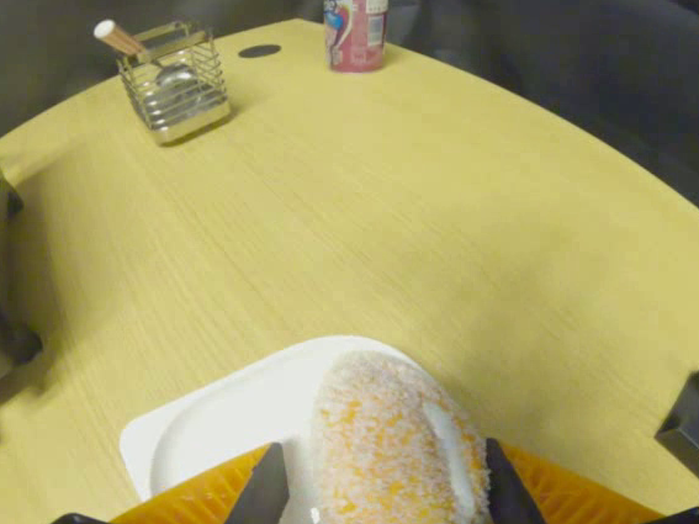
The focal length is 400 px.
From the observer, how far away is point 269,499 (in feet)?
0.358

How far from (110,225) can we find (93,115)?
0.256 metres

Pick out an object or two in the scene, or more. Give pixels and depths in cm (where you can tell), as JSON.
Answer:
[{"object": "white plate", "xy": [233, 417], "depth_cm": 15.5}, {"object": "sugar-coated pastry", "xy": [393, 485]}, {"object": "wire basket", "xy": [176, 84]}, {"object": "table", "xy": [384, 207], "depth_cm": 25.3}, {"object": "metal bottle", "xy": [356, 3], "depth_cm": 31.9}]

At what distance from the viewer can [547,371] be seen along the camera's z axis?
7.09 inches

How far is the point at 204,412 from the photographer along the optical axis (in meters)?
0.157

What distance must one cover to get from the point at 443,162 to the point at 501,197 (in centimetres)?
5.4

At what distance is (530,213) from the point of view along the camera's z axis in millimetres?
251

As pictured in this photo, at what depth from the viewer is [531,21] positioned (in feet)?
1.619

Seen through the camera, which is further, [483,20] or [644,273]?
[483,20]

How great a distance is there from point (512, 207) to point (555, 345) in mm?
113

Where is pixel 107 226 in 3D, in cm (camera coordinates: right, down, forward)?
(-17.3, -3.3, 25.2)

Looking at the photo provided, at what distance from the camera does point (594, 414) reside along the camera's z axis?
16.2 centimetres

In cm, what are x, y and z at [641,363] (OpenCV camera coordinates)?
(16.4, 6.3, 17.8)

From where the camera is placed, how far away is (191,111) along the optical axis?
11.78 inches

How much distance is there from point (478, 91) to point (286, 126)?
7.83 inches

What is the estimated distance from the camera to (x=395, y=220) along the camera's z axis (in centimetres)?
24.7

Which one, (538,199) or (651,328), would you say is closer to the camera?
(651,328)

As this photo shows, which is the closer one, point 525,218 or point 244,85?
point 525,218
